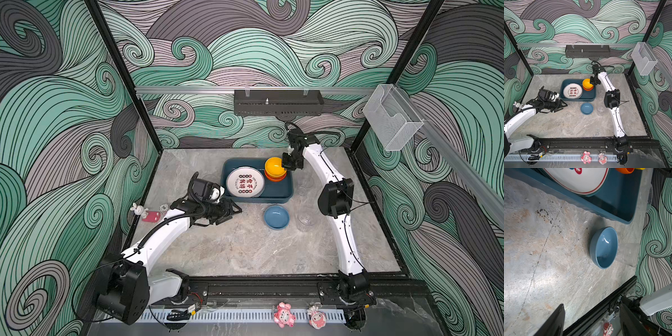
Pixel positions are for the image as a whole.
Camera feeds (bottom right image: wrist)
**Question:** fingers to the blue glazed round bowl located at (605, 247) how far
Reply in plain English.
**Answer:** From the fingertips, the distance to the blue glazed round bowl located at (605, 247) comes to 24.9 cm.

